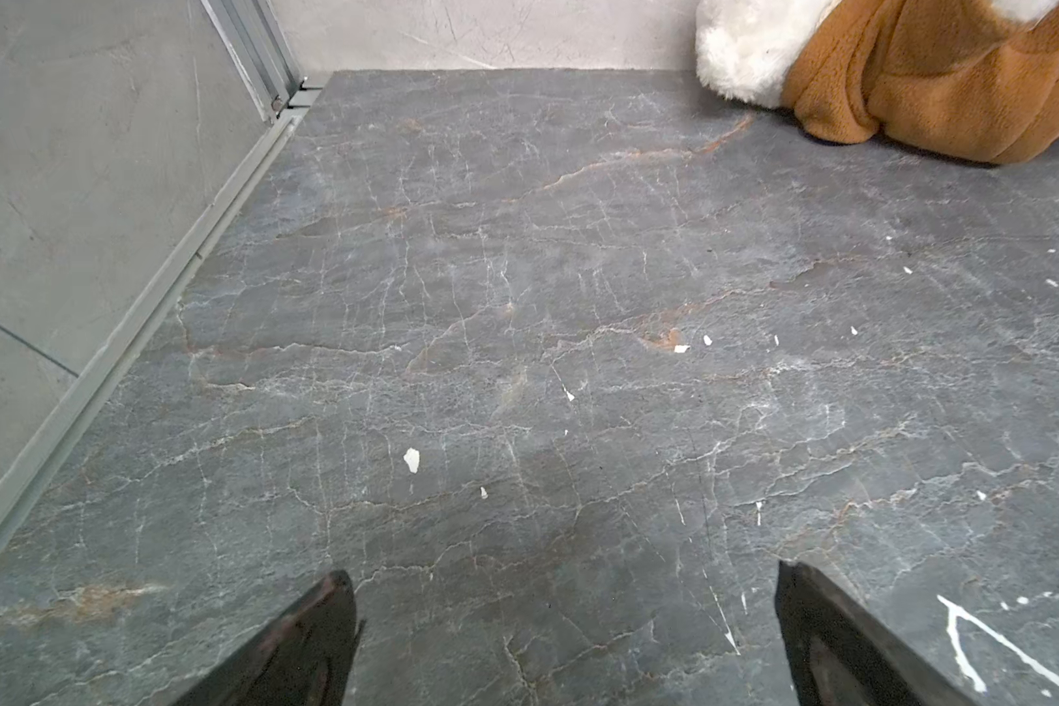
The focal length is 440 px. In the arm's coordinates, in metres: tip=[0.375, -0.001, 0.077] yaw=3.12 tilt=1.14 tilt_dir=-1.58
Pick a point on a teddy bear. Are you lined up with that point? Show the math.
Teddy bear: pixel (929, 65)
Where the gripper would land if lowered straight down: (575, 647)
Error right in the image ≈ 0.193 m
Error up in the image ≈ 0.233 m
Image right, in the arm's axes = (cos(yaw), sin(yaw)) = (cos(3.12), sin(3.12)) = (-1.000, 0.022)
Image up, in the arm's axes = (-sin(yaw), cos(yaw)) = (-0.022, -1.000)
Move = error right × image right + error up × image up = 0.193 × (-1.000, 0.022) + 0.233 × (-0.022, -1.000) = (-0.198, -0.229) m
Target = tip + move = (0.375, -0.001) + (-0.198, -0.229) = (0.177, -0.230) m
Length of the move = √((-0.198)² + (-0.229)²) = 0.303 m
Lined up (within 0.02 m)? 0.303 ≥ 0.02, so no
